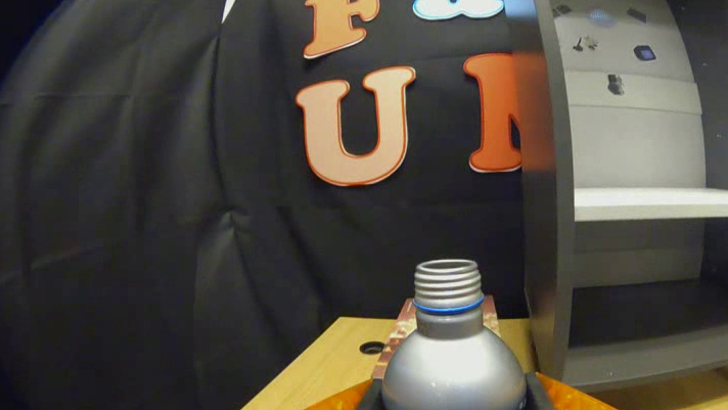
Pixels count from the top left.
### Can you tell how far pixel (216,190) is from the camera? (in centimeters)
~85.7 cm

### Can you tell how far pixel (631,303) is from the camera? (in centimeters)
~34.8 cm

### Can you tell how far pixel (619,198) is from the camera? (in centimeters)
~24.6 cm

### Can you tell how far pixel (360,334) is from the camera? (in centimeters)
~70.1 cm

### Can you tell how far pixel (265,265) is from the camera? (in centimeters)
~90.6 cm

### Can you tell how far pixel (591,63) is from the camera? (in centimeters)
~43.9 cm

